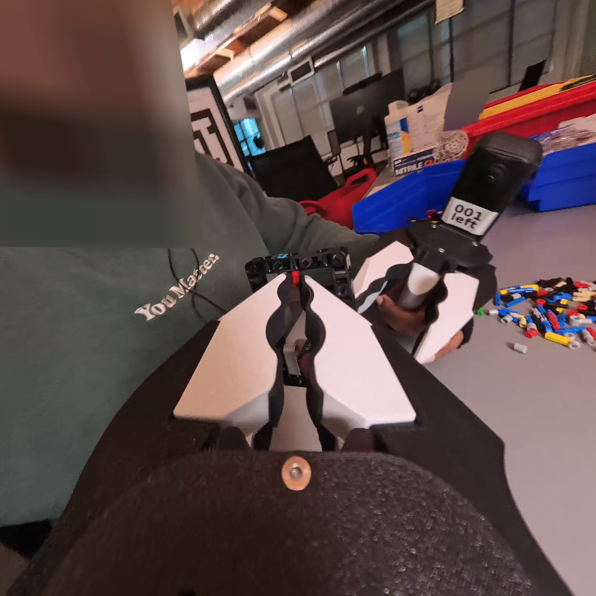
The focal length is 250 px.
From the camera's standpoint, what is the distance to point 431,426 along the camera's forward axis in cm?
6.2

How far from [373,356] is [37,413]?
26.3 cm

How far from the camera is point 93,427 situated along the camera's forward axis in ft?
0.695

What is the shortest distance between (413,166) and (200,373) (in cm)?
113.5

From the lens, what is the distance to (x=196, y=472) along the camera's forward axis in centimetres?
4.9

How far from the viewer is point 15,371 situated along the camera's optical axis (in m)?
0.189

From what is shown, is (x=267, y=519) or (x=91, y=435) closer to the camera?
(x=267, y=519)

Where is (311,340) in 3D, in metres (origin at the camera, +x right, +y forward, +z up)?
(0.006, 0.106, -0.018)

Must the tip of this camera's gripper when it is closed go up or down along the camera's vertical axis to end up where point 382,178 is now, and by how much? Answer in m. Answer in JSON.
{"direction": "up", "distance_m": 0.496}

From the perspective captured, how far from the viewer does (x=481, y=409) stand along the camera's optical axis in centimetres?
21.5

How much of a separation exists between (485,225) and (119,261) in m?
0.340

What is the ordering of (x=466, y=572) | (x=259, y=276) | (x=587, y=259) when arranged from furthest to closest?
1. (x=587, y=259)
2. (x=259, y=276)
3. (x=466, y=572)

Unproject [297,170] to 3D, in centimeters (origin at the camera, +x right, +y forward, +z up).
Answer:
(-0.4, 126.7, 64.4)

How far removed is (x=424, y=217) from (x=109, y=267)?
711 mm

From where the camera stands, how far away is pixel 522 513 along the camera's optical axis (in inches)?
6.17

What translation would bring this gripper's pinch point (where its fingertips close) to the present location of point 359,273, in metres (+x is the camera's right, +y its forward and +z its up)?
(0.052, 0.055, 0.006)

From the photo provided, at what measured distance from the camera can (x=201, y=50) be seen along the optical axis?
3.278 metres

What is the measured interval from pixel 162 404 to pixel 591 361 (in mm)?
331

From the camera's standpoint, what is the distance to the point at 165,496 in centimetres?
4.6

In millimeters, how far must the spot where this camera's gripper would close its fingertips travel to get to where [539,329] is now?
278

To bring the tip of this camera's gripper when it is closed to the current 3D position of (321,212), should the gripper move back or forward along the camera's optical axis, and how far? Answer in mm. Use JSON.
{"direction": "forward", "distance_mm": 808}

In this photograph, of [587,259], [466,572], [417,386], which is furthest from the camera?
[587,259]

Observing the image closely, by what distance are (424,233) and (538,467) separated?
19.6cm

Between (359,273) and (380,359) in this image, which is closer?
(380,359)

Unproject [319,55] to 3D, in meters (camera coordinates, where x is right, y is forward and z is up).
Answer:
(0.433, 4.945, 4.792)

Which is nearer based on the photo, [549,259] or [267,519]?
[267,519]

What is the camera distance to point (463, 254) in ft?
0.726
